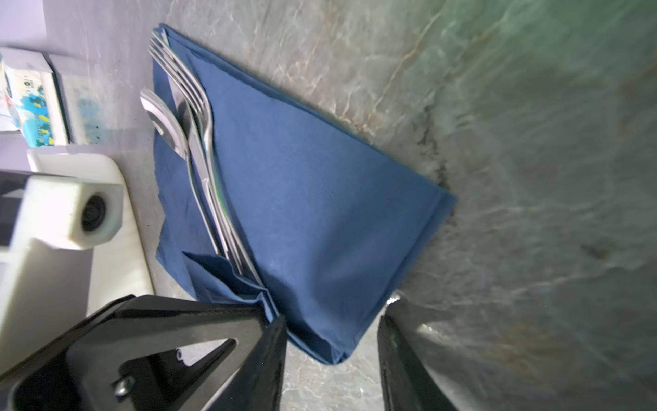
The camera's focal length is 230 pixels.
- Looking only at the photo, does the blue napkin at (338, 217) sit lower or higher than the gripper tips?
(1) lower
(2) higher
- (2) higher
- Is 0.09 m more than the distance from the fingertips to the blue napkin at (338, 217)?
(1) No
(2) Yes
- (2) Yes
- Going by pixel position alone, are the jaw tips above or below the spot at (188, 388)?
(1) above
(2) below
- (1) above
